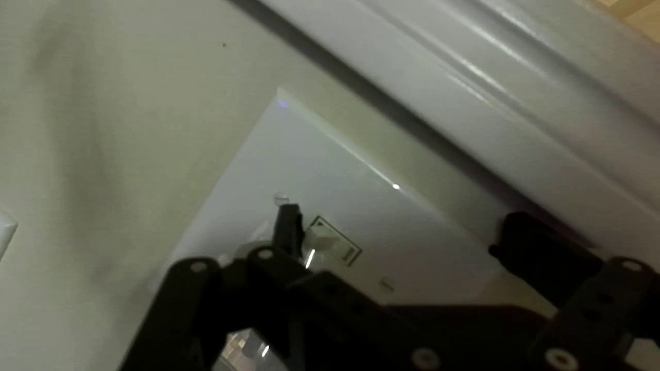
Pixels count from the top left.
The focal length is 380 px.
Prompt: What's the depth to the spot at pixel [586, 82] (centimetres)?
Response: about 13 centimetres

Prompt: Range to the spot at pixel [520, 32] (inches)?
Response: about 5 inches

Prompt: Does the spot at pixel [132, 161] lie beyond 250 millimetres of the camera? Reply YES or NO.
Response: NO

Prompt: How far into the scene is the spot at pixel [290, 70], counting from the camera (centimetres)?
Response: about 17 centimetres

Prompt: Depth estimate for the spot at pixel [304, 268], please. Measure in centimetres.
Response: about 11 centimetres

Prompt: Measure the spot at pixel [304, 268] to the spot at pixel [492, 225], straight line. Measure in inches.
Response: about 3 inches

